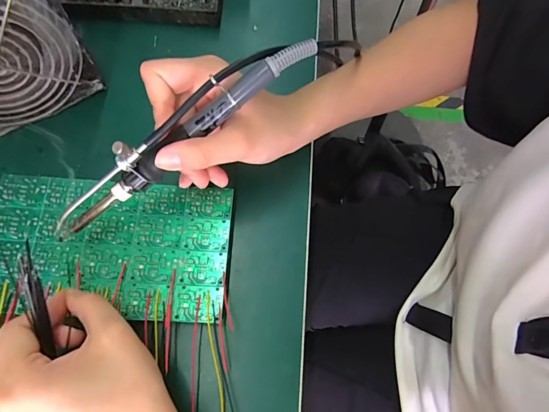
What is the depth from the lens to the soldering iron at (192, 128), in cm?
22.4
